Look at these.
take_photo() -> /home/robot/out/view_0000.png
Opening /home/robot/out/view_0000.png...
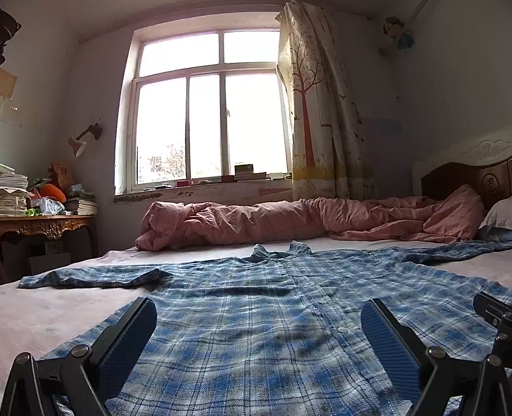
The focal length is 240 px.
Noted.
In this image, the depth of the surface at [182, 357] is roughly 19 cm.
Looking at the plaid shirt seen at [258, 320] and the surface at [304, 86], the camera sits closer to the plaid shirt seen at [258, 320].
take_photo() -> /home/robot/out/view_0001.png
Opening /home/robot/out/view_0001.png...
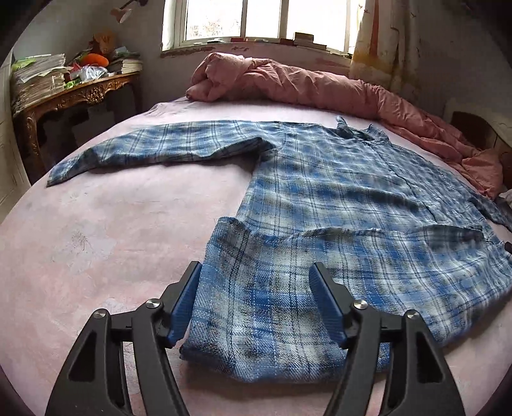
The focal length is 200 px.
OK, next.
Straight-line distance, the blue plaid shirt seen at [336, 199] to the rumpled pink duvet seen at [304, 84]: 78 cm.
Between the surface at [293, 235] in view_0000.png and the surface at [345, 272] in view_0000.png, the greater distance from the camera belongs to the surface at [293, 235] in view_0000.png.
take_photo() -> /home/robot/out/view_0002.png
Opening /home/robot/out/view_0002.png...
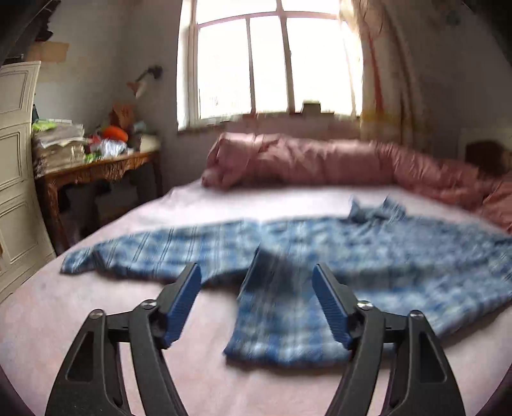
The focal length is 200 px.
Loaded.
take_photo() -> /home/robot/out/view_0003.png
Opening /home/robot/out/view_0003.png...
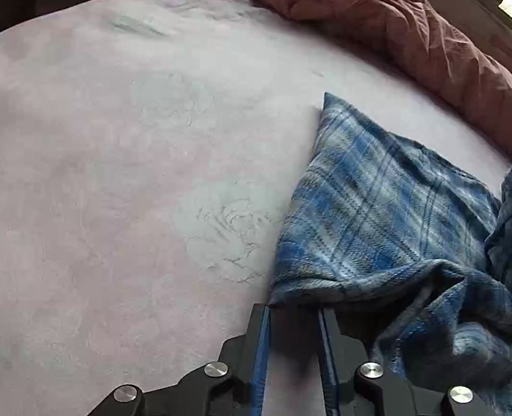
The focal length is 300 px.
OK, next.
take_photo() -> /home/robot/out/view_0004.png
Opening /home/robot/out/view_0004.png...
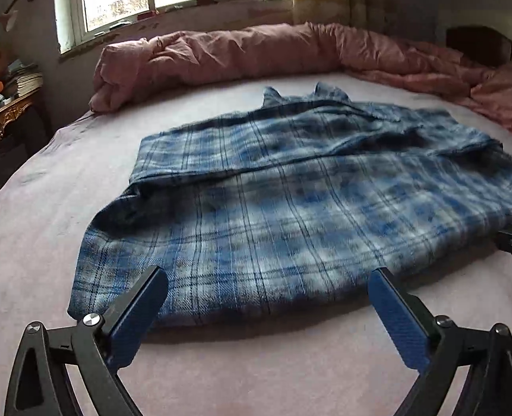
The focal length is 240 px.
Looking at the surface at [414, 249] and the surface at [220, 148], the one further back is the surface at [220, 148].
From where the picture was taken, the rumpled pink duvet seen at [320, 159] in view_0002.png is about 84 cm away.
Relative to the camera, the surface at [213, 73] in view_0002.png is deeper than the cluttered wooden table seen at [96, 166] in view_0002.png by 49 cm.
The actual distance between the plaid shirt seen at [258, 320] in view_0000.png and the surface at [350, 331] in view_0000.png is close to 12 cm.
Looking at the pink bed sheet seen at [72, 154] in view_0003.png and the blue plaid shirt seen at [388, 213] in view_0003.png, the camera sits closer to the pink bed sheet.
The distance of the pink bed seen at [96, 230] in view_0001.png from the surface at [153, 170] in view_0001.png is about 12 cm.
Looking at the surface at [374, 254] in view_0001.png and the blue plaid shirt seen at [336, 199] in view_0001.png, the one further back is the blue plaid shirt seen at [336, 199] in view_0001.png.
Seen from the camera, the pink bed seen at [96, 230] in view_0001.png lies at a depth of 15 cm.
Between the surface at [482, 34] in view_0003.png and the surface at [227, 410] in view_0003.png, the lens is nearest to the surface at [227, 410] in view_0003.png.
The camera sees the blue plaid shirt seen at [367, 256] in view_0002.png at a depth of 31 cm.
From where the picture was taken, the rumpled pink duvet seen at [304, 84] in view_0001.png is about 73 cm away.
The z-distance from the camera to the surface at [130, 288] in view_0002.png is 25 cm.
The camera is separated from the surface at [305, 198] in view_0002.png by 66 cm.
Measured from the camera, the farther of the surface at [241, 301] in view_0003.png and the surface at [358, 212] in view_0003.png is the surface at [358, 212] in view_0003.png.
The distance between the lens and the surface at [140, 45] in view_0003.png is 26 cm.
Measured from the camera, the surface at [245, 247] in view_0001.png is 15 cm away.
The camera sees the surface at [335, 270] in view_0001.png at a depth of 14 cm.
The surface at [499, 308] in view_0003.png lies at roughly 12 cm from the camera.
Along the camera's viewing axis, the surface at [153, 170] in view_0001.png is 25 cm out.
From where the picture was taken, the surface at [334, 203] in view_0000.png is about 119 cm away.
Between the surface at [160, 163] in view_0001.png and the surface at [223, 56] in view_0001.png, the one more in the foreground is the surface at [160, 163] in view_0001.png.
